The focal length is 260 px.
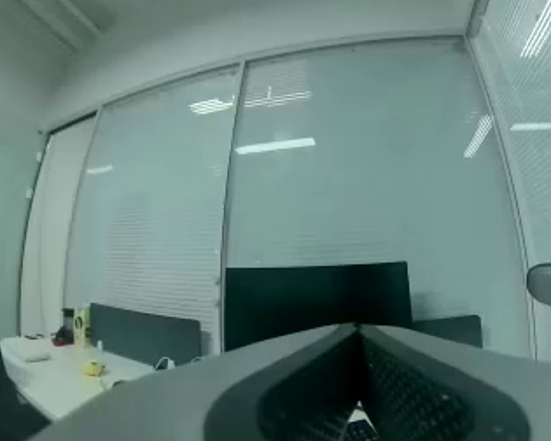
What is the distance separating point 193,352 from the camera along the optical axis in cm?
114.2

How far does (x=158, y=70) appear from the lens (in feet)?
5.70

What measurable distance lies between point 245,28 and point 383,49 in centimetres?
92.7

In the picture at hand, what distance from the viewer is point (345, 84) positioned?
1167 mm

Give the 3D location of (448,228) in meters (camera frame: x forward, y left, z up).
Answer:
(0.863, -0.651, -0.041)

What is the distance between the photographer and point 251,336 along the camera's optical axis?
2.813 ft

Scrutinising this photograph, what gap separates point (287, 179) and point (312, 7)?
1.17m

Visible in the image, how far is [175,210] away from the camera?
4.578 ft

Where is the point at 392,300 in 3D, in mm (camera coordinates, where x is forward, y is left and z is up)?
(786, -366, -269)

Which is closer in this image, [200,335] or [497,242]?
[497,242]

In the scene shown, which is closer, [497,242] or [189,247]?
[497,242]

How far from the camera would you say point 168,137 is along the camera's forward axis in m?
1.54

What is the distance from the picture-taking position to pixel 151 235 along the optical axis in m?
1.43

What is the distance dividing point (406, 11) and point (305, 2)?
2.177ft

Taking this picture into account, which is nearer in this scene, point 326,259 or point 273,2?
point 326,259

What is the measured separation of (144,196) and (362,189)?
119.9cm

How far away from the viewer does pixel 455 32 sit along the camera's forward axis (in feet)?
3.17
